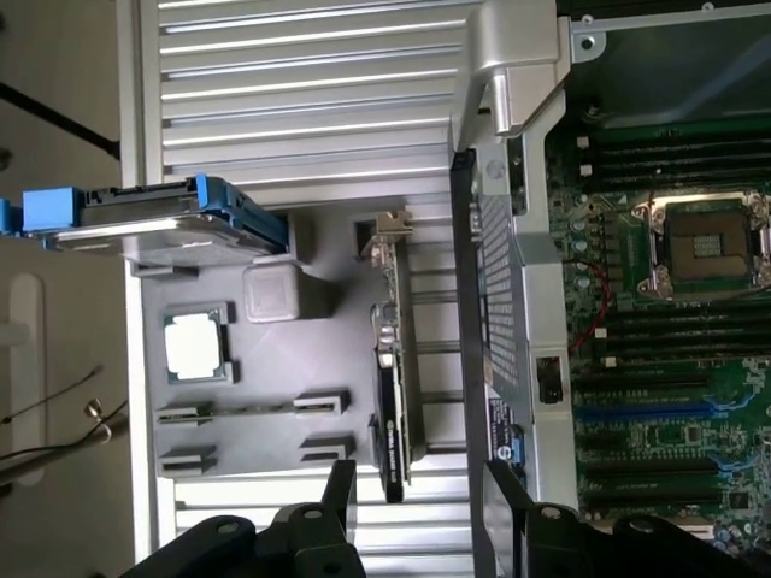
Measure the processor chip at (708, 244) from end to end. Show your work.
True span ≈ 5.7 cm
Edge pixels: (666, 247), (749, 242)
Span in pixels = √((749 − 666)² + (247 − 242)²) = 83 px
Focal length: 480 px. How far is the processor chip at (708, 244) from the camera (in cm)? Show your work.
Depth = focal length × true span / span in pixels = 480 × 5.7 / 83 = 33.0 cm
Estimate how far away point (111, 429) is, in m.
0.580
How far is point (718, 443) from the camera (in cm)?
33.4
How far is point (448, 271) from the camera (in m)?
0.376
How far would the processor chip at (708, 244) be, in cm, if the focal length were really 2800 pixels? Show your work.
Depth = focal length × true span / span in pixels = 2800 × 5.7 / 83 = 192.3 cm
